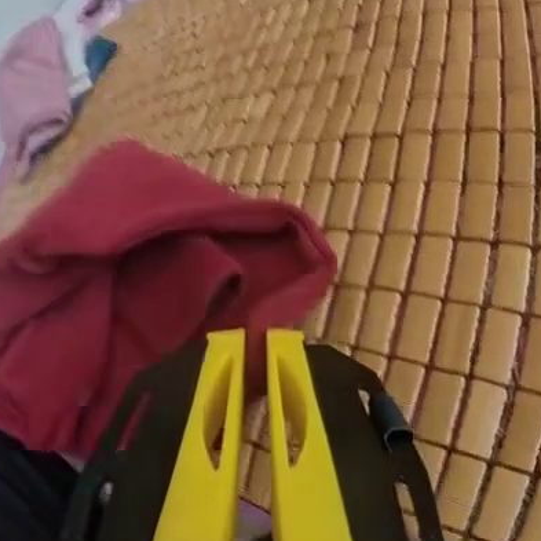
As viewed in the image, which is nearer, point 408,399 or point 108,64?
point 408,399

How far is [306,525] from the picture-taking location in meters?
0.058

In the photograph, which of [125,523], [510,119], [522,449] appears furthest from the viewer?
[510,119]

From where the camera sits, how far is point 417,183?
0.233 m

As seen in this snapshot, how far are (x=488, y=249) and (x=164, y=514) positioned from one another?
0.661 feet

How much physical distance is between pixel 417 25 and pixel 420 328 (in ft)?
0.851

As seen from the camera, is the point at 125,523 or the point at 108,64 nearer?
the point at 125,523

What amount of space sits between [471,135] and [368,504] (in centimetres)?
23.5

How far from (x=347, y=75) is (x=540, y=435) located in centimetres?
29.5

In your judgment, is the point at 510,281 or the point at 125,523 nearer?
the point at 125,523

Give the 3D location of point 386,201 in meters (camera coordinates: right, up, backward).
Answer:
(0.074, 0.045, -0.242)

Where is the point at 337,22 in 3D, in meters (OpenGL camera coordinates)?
(0.068, 0.247, -0.343)

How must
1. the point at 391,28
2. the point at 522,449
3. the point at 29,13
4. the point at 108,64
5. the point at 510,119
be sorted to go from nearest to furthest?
the point at 522,449 < the point at 510,119 < the point at 391,28 < the point at 108,64 < the point at 29,13

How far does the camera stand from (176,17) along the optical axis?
56.6 cm

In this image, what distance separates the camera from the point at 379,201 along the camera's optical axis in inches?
9.60

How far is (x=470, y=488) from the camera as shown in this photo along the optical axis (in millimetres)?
153

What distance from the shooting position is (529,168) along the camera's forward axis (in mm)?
194

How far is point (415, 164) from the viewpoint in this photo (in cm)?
23.9

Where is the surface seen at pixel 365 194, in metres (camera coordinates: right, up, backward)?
(0.063, 0.051, -0.252)

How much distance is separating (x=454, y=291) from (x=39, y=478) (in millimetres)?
424

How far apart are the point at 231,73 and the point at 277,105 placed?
0.105m

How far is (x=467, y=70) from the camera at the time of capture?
24.2 cm

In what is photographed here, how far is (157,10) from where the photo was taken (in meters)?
0.652
